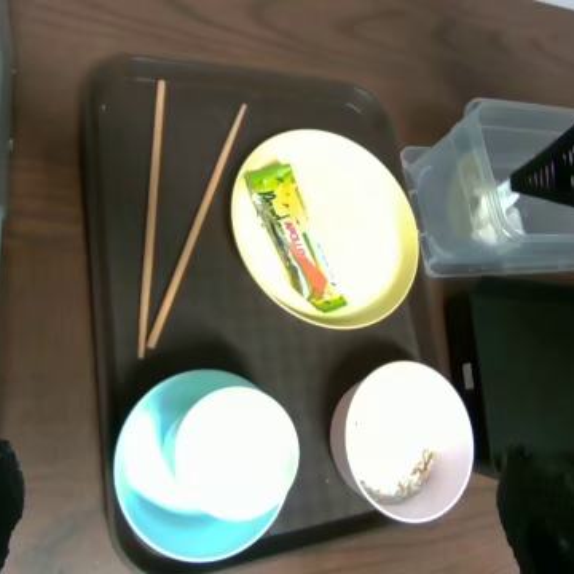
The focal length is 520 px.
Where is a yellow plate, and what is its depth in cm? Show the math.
Pixel: (364, 225)
Edge pixels: (251, 155), (399, 304)
Apparent span = √((399 - 251)² + (304 - 155)²) = 210 px
Actual span ≈ 18.8 cm
Depth = focal length × actual span / apparent span = 520 × 18.8 / 210 = 46.6 cm
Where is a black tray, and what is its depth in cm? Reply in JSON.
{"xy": [231, 334], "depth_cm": 41.9}
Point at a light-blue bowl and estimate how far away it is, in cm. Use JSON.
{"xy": [182, 533], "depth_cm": 34.6}
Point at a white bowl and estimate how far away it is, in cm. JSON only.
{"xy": [402, 415], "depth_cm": 43.9}
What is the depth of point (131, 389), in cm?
37.9
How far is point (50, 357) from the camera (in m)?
0.37
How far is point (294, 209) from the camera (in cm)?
46.3
